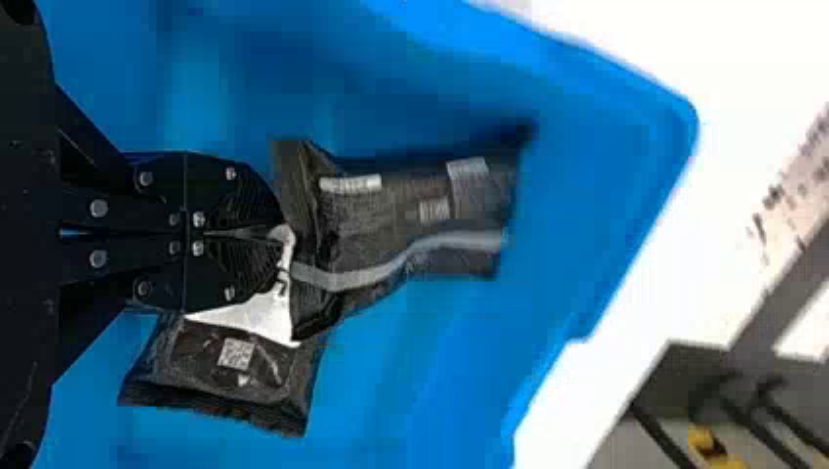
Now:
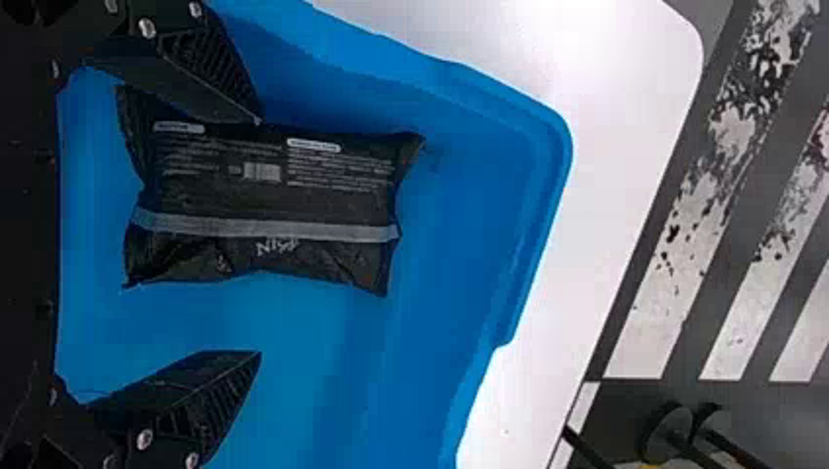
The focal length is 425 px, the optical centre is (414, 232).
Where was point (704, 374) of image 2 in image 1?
[779, 349]
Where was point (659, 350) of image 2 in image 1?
[731, 320]
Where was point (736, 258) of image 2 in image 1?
out of view
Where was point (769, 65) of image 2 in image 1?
out of view
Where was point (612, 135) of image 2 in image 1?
[740, 106]
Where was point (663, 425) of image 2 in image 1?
[722, 395]
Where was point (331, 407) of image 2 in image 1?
[391, 369]
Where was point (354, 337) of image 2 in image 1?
[420, 307]
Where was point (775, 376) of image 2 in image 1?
out of view
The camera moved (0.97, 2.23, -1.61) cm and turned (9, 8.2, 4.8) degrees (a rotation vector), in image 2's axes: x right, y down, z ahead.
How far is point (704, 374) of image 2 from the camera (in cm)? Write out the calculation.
Match in image 1: (779, 349)
Lens distortion: small
Without the rotation = (779, 349) rotated by (-9, -8.2, -4.8) degrees = (709, 380)
Parallax in y = 380 - 374 = 6 px, too small to triangulate
Depth ~ 206.4 cm
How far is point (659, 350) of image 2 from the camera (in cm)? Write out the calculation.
Match in image 1: (731, 320)
Lens distortion: small
Without the rotation = (731, 320) rotated by (-9, -8.2, -4.8) degrees = (663, 357)
Parallax in y = 357 - 350 = 7 px, too small to triangulate
Depth ~ 182.8 cm
